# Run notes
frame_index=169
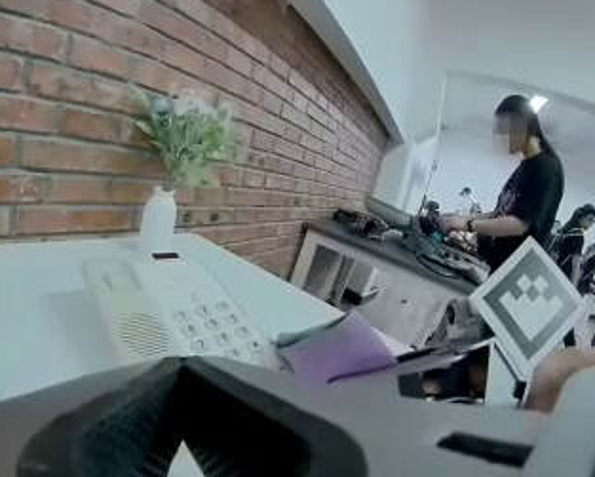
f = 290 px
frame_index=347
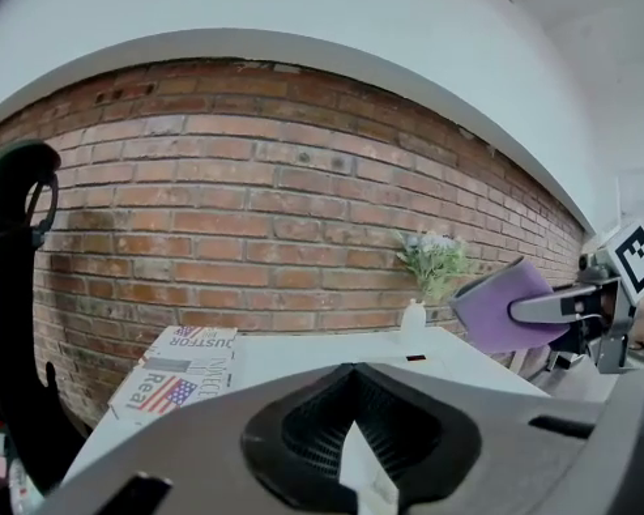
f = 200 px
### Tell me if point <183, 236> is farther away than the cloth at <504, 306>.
yes

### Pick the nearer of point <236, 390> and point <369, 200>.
Between point <236, 390> and point <369, 200>, the one closer to the camera is point <236, 390>.

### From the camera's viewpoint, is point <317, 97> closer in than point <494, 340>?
no

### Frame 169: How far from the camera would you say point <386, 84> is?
The camera's distance to point <386, 84> comes out to 1339 mm.

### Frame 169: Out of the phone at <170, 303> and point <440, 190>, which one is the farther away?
Comparing point <440, 190> and the phone at <170, 303>, the more distant object is point <440, 190>.

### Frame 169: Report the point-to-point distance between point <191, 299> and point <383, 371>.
In the real scene, point <191, 299> and point <383, 371> are separated by 193 mm, point to point.

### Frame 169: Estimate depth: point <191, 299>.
The distance between the lens and point <191, 299> is 290 mm.

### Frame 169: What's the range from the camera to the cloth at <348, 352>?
Relative to the camera, the cloth at <348, 352> sits at a depth of 244 mm.

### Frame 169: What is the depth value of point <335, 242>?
Point <335, 242> is at a depth of 1351 mm.

